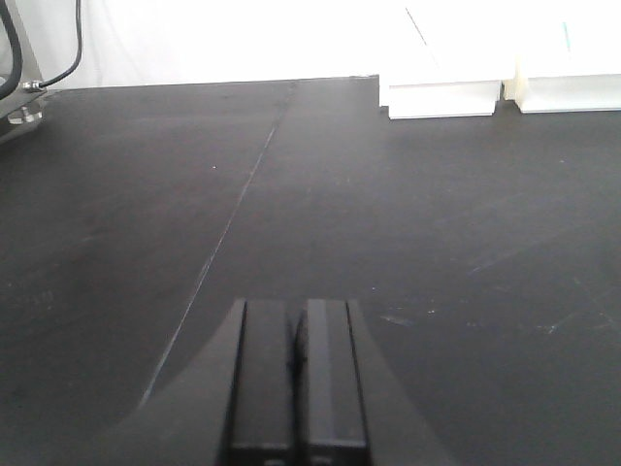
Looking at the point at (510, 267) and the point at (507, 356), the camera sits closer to the point at (507, 356).
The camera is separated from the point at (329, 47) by 830 mm.
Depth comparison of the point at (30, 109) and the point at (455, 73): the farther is the point at (30, 109).
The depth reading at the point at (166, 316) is 333 mm.
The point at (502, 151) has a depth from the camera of 503 mm.
